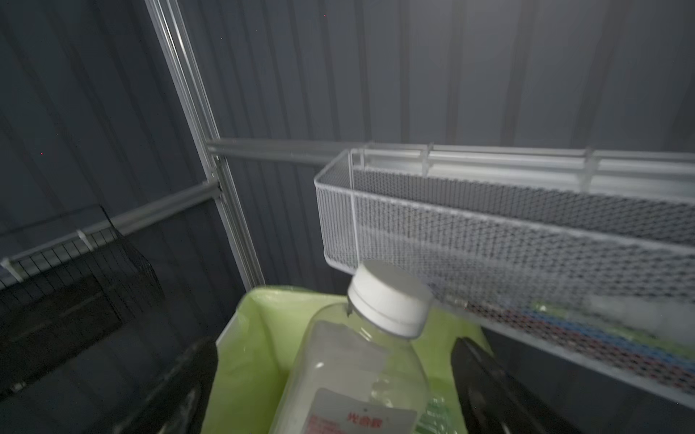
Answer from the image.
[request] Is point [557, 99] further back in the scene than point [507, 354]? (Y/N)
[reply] N
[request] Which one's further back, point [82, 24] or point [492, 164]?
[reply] point [82, 24]
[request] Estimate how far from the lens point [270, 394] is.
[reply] approximately 36.9 centimeters
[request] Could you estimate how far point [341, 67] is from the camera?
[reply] approximately 33.3 centimeters
